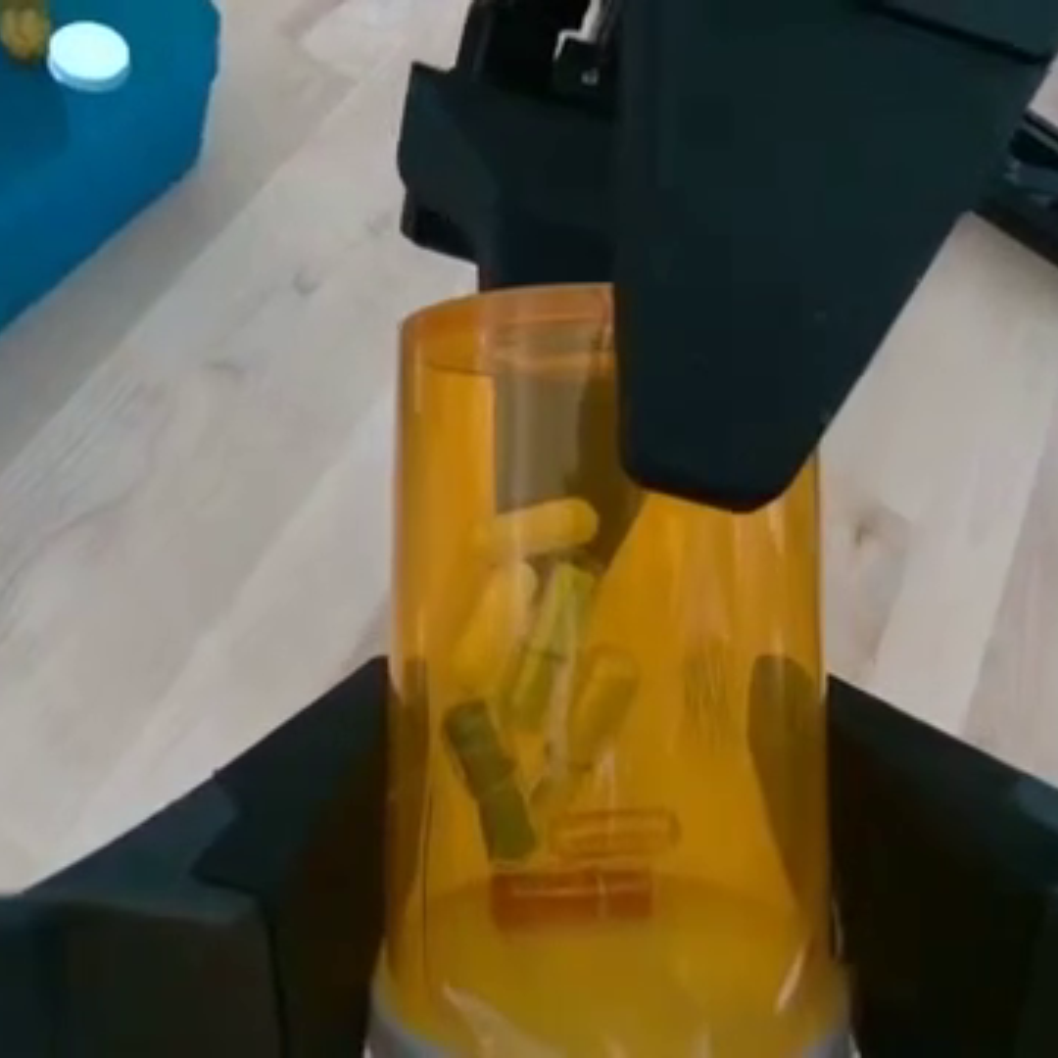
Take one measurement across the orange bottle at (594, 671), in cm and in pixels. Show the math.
Real size ≈ 3.9 cm
Opposite edges: (395, 671), (821, 671)
Apparent size = 821 - 395 = 426 px
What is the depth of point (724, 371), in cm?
6.4
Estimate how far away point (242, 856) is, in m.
0.063
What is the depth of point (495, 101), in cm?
13.0
